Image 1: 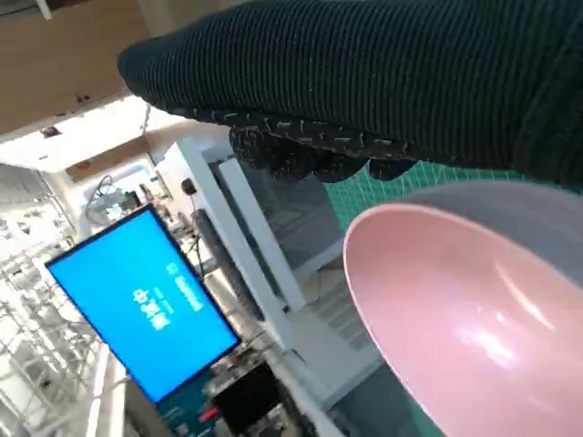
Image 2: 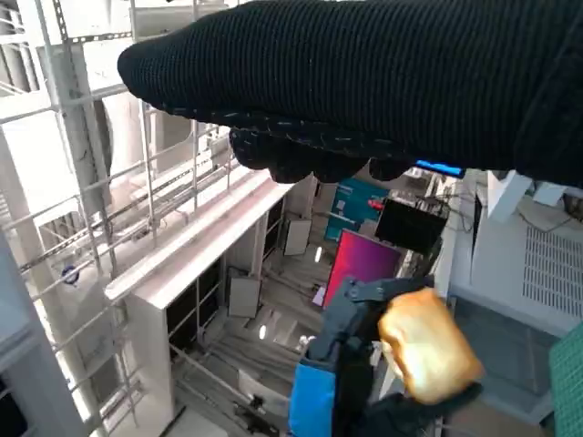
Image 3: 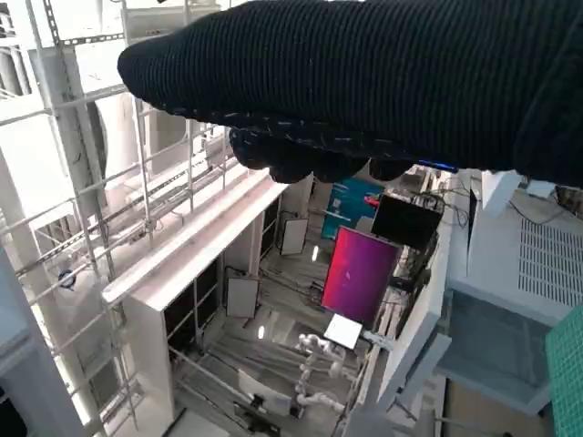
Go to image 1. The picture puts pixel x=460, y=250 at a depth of one hundred thirty-six millimetres.
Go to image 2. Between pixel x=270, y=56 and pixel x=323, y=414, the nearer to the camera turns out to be pixel x=270, y=56.
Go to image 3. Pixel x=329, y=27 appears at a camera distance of sixty-three millimetres.
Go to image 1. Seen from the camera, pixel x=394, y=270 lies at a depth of one hundred forty-five millimetres.
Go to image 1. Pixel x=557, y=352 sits one hundred thirty millimetres from the camera.
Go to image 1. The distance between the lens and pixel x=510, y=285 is one hundred thirty-eight millimetres.
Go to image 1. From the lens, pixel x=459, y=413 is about one hundred fifty millimetres away.
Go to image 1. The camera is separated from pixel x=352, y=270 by one hundred forty-nine millimetres.
